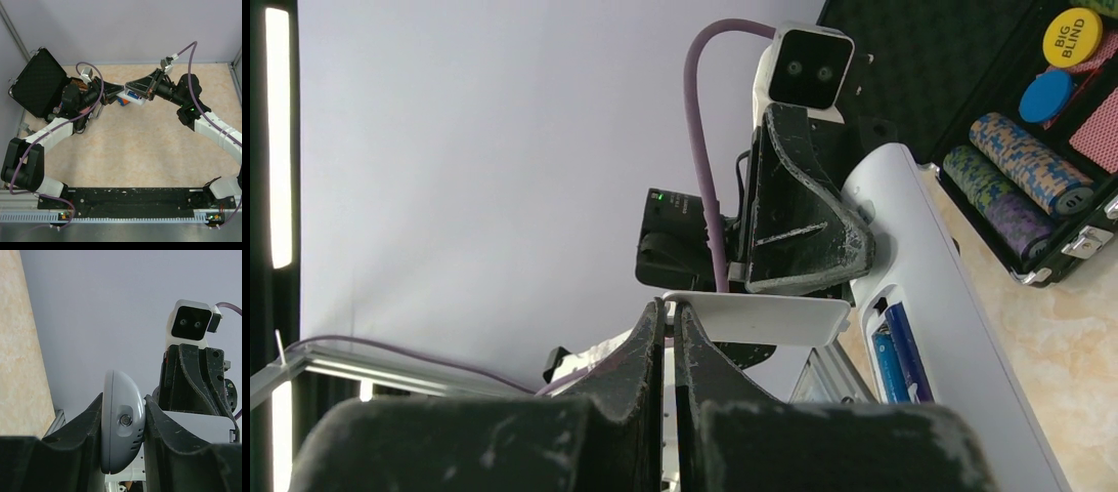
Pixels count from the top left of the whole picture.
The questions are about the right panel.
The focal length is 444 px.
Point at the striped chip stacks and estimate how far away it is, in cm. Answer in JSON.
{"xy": [1030, 164], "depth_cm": 40.2}
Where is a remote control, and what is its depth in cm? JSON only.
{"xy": [957, 328], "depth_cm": 11.9}
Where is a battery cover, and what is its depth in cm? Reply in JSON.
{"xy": [763, 317], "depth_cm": 15.1}
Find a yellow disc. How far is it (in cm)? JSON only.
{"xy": [1074, 36], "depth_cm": 40.3}
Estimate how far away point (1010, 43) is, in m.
0.472
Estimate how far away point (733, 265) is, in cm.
23.2
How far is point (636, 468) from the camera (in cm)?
5.4
